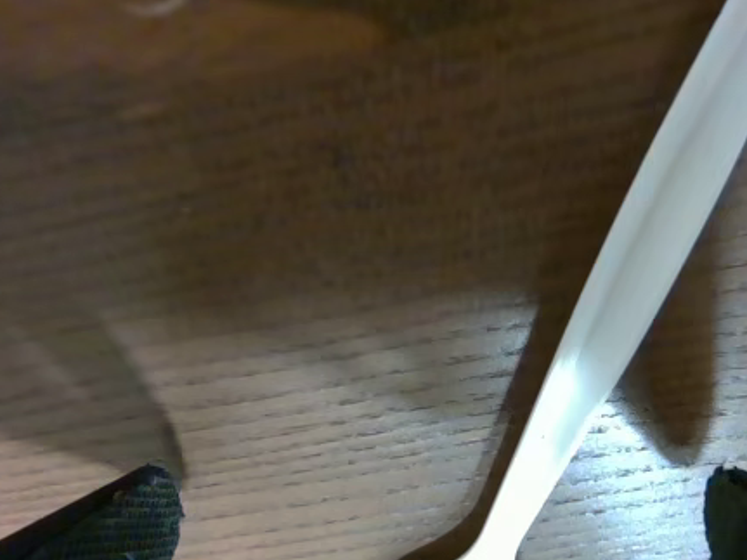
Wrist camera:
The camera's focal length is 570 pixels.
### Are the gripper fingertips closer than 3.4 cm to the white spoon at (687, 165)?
No.

